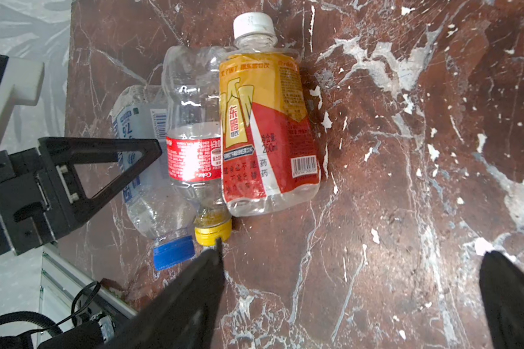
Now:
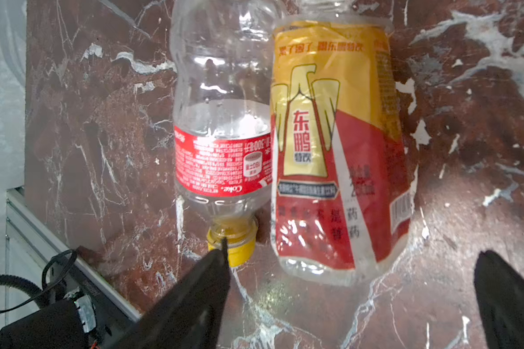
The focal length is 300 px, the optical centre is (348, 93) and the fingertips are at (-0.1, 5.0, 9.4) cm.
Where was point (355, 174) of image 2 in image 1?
[265, 139]
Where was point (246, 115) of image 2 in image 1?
[210, 122]
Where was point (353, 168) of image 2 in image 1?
[263, 135]
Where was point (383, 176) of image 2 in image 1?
[284, 140]
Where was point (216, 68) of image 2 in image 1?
[188, 91]
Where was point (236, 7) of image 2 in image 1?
[201, 53]
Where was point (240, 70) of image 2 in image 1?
[204, 91]
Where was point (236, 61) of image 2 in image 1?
[202, 87]
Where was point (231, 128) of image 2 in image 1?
[201, 131]
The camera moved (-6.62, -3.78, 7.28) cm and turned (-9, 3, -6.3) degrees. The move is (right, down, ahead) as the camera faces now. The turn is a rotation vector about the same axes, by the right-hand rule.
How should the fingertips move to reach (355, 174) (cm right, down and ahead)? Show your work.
In image 1: (265, 139)
Lens distortion: small
Corrected for the turn = (265, 139) rotated by (9, -3, 6.3) degrees = (247, 82)
Shift in x = 247 − 355 = -108 px
Pixels from centre = 247 − 348 = -101 px
Depth = (focal length × move right − pixels from centre × move ahead) ÷ shift = (300 × (-6.62) − (-101) × 7.28) ÷ (-108) = (-1986 − (-735.28)) ÷ (-108) = -1250.72 ÷ (-108) = 11.6 cm
Right of the camera ≈ 0.3 cm
Down from the camera ≈ 3.0 cm
Offset = (right, down, depth) − fingertips = (0.3, 3.0, 11.6) − (-0.1, 5.0, 9.4) = (0.4, -2.0, 2.2) cm
Between the fingers? no
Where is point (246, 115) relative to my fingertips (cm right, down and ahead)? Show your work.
In image 1: (210, 122)
Lens distortion: small
Corrected for the turn = (210, 122) rotated by (9, -3, 6.3) degrees = (190, 58)
Shift in y = 58 − 115 = -57 px
Pixels from centre = 58 − 93 = -35 px
Depth = (focal length × move down − pixels from centre × move ahead) ÷ shift = (300 × (-3.78) − (-35) × 7.28) ÷ (-57) = (-1134 − (-254.8)) ÷ (-57) = -879.2 ÷ (-57) = 15.4 cm
Right of the camera = (x − centre x) × depth ÷ focal length = (246 − 348) × 15.4 ÷ 300 = -5.2 cm
Down from the camera = (y − centre y) × depth ÷ focal length = (115 − 93) × 15.4 ÷ 300 = 1.1 cm
Offset = (right, down, depth) − fingertips = (-5.2, 1.1, 15.4) − (-0.1, 5.0, 9.4) = (-5.1, -3.9, 6.0) cm
Between the fingers? no
